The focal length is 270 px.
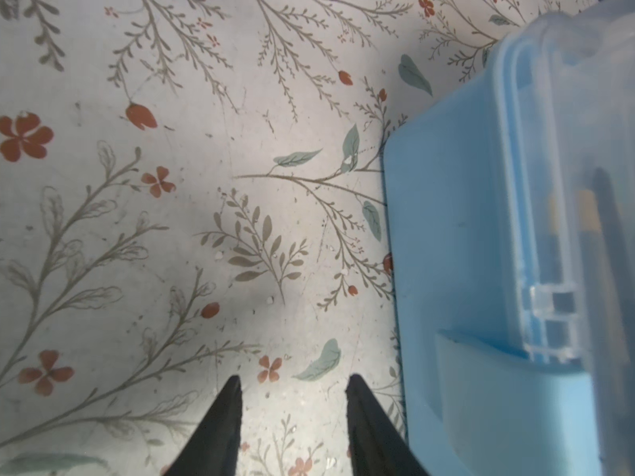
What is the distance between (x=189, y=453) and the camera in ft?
0.196

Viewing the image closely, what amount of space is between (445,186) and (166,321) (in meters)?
0.133

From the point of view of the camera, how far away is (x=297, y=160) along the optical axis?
140 millimetres

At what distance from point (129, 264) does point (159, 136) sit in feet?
0.171

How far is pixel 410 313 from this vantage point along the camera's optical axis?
151mm

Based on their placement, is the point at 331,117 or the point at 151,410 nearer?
the point at 151,410

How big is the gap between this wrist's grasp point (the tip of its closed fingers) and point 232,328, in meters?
0.040

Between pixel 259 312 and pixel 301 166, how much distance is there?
0.238 feet

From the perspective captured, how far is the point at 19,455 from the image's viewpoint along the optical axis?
0.267ft

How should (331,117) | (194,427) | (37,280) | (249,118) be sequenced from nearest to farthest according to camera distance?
(37,280), (194,427), (249,118), (331,117)

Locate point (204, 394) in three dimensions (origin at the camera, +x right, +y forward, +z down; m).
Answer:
(-0.048, 0.111, 0.063)

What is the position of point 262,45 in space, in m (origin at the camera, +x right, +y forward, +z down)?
(-0.028, 0.135, -0.092)

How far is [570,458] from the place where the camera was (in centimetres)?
8.2

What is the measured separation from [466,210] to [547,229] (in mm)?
27

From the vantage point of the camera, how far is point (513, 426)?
0.303 ft

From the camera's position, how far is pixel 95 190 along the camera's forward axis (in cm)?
9.7

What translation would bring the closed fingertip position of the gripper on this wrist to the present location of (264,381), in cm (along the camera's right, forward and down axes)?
(-1.6, 3.0, 1.2)

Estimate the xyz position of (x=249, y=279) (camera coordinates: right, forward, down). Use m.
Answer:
(-0.032, 0.123, 0.018)

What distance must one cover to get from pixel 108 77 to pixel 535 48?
159 millimetres

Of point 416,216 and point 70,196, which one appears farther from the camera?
point 416,216

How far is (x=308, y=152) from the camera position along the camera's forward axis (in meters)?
0.143

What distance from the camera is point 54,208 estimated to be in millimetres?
90

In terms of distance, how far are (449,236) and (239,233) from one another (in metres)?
0.095

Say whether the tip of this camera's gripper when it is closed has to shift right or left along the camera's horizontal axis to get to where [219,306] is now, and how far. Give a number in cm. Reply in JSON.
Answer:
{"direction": "left", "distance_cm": 3.5}

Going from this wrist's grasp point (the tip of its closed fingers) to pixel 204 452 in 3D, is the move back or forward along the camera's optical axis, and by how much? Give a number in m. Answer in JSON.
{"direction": "back", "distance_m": 0.033}

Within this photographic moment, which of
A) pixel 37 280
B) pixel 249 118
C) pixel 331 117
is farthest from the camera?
pixel 331 117

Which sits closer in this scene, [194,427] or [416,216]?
[194,427]
